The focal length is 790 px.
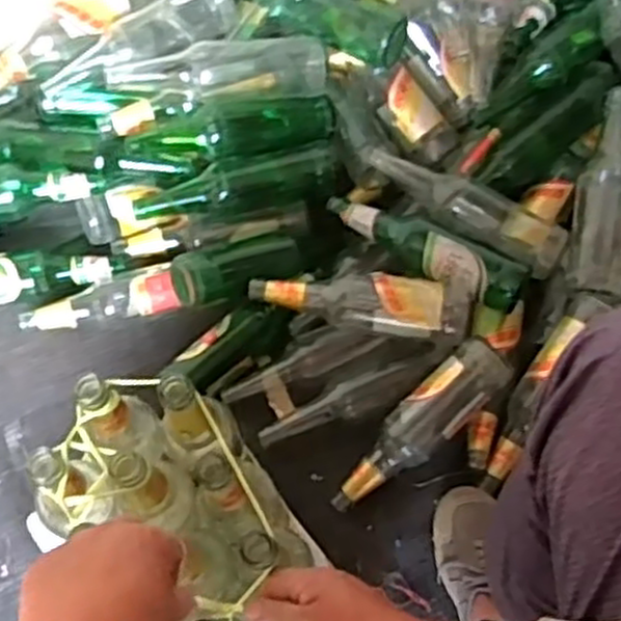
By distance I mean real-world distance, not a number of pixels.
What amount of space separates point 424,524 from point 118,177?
1.985 ft

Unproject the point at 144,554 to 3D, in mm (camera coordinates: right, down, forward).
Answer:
(-100, 148, 463)

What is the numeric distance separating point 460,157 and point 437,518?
1.705ft

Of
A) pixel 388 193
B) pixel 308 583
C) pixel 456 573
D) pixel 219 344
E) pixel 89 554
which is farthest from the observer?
pixel 388 193

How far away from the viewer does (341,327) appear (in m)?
0.99

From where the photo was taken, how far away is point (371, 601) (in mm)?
498

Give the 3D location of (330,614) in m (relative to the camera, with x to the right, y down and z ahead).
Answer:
(0.013, 0.201, 0.498)

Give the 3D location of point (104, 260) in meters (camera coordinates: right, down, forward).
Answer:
(-0.276, -0.062, 1.072)

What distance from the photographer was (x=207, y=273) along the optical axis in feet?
3.18

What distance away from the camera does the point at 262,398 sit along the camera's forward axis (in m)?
1.03

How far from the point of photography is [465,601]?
2.766ft

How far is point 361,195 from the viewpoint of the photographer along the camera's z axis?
112.9cm

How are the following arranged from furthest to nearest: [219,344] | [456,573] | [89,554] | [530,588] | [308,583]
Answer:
[219,344]
[456,573]
[530,588]
[308,583]
[89,554]

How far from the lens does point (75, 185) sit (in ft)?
3.43

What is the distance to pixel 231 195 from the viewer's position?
3.451ft

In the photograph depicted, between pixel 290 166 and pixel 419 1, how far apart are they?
0.27m

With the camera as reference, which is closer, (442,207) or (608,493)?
(608,493)

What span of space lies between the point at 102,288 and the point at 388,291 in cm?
39.7

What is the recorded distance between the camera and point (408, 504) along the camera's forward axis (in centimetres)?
95.1

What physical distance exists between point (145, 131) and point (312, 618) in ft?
2.37

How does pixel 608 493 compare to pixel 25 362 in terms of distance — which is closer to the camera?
pixel 608 493

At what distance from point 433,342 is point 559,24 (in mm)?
453

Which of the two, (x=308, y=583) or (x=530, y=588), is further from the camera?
(x=530, y=588)
